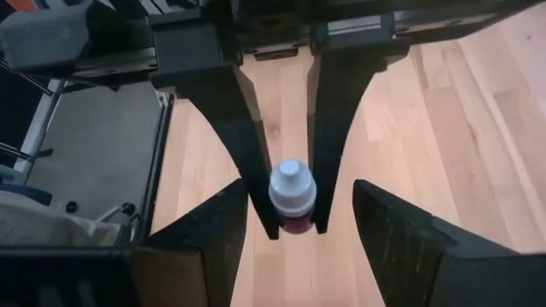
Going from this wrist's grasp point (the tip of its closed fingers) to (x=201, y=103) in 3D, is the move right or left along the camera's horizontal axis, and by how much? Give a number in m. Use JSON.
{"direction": "left", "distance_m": 0.035}

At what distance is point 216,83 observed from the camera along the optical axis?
91 millimetres

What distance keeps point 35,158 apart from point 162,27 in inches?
96.63

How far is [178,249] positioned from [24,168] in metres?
2.483

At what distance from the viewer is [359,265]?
0.366 metres

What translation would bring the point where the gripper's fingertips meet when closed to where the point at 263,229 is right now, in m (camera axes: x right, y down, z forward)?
(-0.024, 0.098, 0.312)

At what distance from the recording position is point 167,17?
89 mm

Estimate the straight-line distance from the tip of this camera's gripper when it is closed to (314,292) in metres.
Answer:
0.310

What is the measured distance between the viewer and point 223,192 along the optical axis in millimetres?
94

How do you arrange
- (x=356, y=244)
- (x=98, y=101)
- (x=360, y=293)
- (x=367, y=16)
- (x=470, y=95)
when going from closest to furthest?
1. (x=367, y=16)
2. (x=360, y=293)
3. (x=356, y=244)
4. (x=470, y=95)
5. (x=98, y=101)

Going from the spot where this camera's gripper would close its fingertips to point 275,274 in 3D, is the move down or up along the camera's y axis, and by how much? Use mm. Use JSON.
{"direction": "down", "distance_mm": 153}

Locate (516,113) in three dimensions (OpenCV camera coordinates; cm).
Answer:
(35.2, -5.7, 39.4)

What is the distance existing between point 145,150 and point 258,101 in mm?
1373

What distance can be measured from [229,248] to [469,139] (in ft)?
1.419

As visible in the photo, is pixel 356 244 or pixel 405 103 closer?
pixel 356 244

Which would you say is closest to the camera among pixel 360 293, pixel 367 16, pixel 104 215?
pixel 367 16

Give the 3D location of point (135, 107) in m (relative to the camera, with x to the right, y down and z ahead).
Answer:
(-0.930, -0.307, 1.868)

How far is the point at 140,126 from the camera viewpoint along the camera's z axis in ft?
5.840

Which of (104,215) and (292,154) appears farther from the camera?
(104,215)

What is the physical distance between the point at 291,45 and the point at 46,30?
0.266ft

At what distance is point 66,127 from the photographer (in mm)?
1986

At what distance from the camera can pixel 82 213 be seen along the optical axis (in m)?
1.600

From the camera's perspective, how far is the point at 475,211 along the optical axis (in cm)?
35.6

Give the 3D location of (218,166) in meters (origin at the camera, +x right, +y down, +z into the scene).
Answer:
(-0.095, 0.024, 0.492)

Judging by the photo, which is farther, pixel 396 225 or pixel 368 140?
pixel 368 140

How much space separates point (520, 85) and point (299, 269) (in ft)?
1.400

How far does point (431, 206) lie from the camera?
37.3 centimetres
